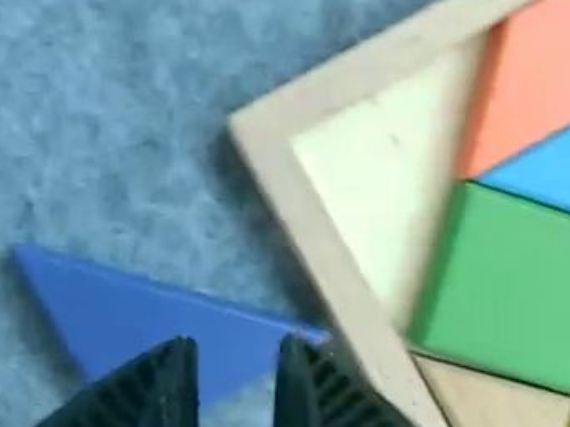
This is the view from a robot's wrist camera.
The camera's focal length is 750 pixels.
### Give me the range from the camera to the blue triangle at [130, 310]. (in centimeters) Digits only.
14.8

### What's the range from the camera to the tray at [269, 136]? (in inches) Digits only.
5.8

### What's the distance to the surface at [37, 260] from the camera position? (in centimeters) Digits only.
14.7

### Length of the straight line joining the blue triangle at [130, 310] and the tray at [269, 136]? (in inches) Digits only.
1.7

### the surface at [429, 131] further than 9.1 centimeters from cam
yes

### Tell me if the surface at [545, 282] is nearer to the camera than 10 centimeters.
no

